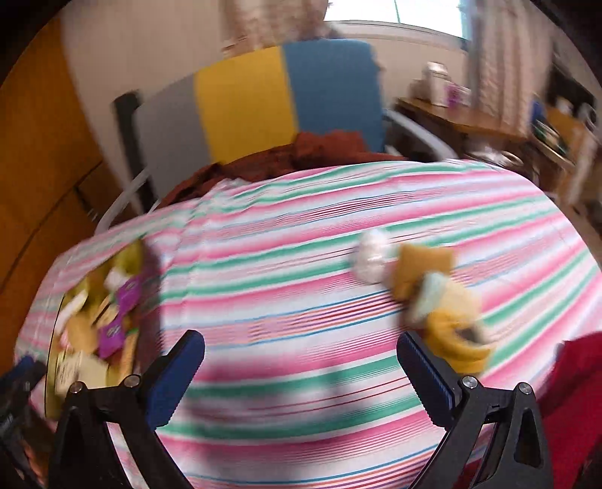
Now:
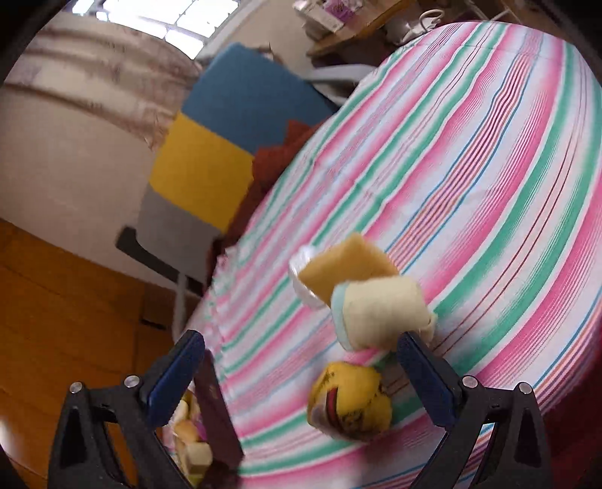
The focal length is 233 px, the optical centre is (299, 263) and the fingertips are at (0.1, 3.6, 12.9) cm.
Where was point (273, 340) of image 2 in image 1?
[287, 287]
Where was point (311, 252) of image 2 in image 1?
[387, 237]
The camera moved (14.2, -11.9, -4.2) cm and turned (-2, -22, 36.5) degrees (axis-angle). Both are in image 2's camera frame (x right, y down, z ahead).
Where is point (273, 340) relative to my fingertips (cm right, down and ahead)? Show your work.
Match in image 1: (287, 287)
Lens distortion: small
Corrected for the turn = (287, 287) rotated by (2, 22, -36.5) degrees = (389, 254)
Shift in x = 389 − 273 = 116 px
Pixels from centre = 389 − 299 = 90 px
Depth = (focal length × move right − pixels from centre × move ahead) / shift = (233 × 14.2 − 90 × (-4.2)) / 116 = (3308.6 − (-378)) / 116 = 3686.6 / 116 = 31.8 cm
Right of the camera ≈ -3.8 cm
Down from the camera ≈ 11.1 cm
From the fingertips = (right, down, depth) − fingertips = (-3.8, 11.1, 31.8) − (0.1, 3.6, 12.9) = (-3.9, 7.5, 18.9) cm
Would the fingertips close on that exact spot? no
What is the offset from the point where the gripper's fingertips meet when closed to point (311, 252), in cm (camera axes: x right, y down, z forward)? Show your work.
Match in image 1: (387, 237)
Lens distortion: small
Corrected for the turn = (387, 237) rotated by (2, 22, -36.5) degrees = (459, 131)
Shift in x = 459 − 311 = 148 px
Pixels from centre = 459 − 299 = 160 px
Depth = (focal length × move right − pixels from centre × move ahead) / shift = (233 × 14.2 − 160 × (-4.2)) / 148 = (3308.6 − (-672)) / 148 = 3980.6 / 148 = 26.9 cm
Right of the camera = (x − centre x) × depth / focal length = (311 − 299) × 26.9 / 233 = 1.4 cm
Down from the camera = (y − centre y) × depth / focal length = (252 − 263) × 26.9 / 233 = -1.3 cm
From the fingertips = (right, down, depth) − fingertips = (1.4, -1.3, 26.9) − (0.1, 3.6, 12.9) = (1.3, -4.9, 14.0) cm
Would the fingertips close on that exact spot? no
